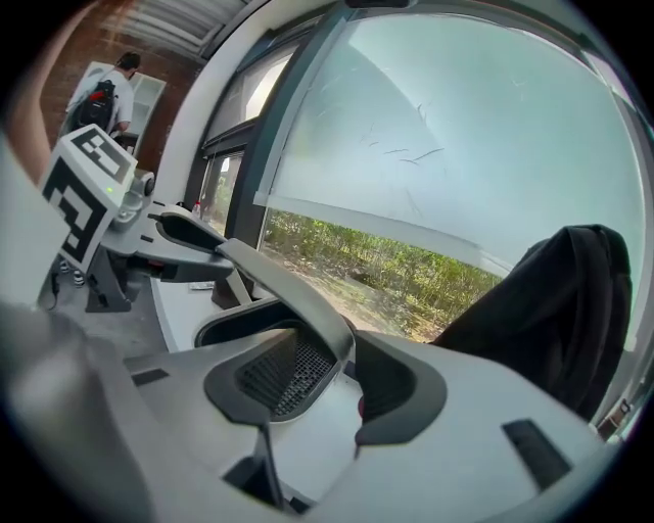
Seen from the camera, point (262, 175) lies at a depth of fifty centimetres.
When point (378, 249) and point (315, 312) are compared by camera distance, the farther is point (378, 249).
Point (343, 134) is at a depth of forty centimetres.
